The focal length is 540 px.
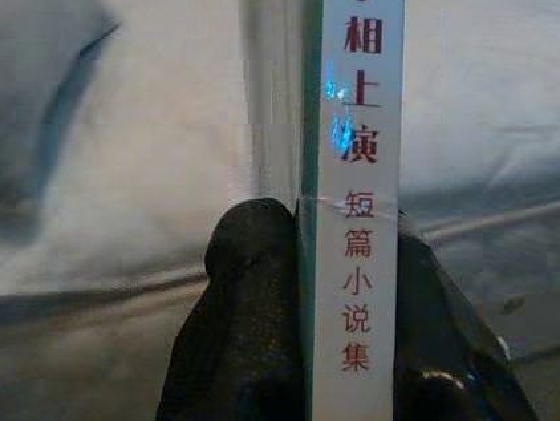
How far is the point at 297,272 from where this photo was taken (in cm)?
7.2

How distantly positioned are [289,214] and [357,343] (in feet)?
0.09

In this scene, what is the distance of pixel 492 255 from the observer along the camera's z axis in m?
0.50

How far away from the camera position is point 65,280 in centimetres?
42.3

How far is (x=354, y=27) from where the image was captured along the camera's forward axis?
63 millimetres

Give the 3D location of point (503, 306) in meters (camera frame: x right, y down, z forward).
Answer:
(0.221, 0.094, 0.543)

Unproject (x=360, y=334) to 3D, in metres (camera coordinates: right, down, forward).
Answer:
(0.009, 0.014, 0.061)

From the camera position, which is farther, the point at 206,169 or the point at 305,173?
the point at 206,169

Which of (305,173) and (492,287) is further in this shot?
(492,287)

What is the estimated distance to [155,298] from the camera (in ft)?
1.47

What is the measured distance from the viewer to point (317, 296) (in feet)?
0.20

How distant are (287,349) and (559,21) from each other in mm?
630

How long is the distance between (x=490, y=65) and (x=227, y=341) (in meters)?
0.53

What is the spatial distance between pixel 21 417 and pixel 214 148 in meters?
0.29

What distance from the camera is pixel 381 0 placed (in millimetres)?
63

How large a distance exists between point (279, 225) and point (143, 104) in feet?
1.55

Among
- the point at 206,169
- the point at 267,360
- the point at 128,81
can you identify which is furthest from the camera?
the point at 128,81

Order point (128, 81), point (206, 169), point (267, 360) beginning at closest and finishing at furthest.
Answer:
point (267, 360) → point (206, 169) → point (128, 81)

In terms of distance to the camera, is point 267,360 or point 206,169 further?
point 206,169

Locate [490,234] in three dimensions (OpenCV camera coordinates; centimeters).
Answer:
(18.8, 2.2, 49.1)

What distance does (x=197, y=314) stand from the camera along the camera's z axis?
70 millimetres

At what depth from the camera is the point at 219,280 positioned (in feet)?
0.24
